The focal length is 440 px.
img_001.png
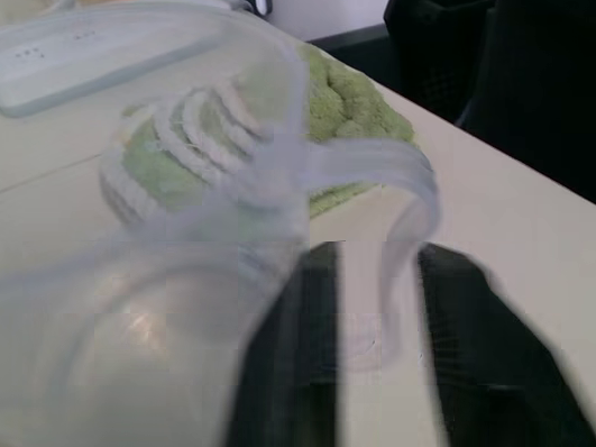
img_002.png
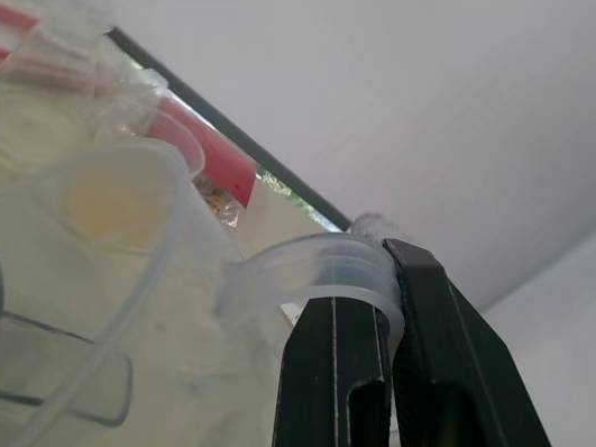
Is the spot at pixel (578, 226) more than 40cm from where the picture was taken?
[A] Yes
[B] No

A

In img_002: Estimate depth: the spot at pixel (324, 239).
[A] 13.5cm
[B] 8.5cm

B

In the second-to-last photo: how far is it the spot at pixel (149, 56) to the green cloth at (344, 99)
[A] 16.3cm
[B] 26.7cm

A

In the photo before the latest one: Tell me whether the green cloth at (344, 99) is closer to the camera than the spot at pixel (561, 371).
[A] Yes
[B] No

B

